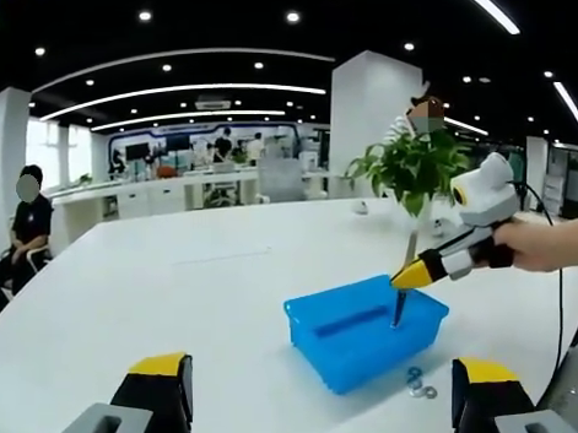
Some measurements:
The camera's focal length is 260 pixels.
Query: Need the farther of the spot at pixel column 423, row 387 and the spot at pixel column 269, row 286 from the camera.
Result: The spot at pixel column 269, row 286.
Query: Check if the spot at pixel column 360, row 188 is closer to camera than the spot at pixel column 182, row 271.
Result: No.
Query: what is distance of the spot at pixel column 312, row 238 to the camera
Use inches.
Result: 27.3 inches.
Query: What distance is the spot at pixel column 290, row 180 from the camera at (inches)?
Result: 90.5 inches.
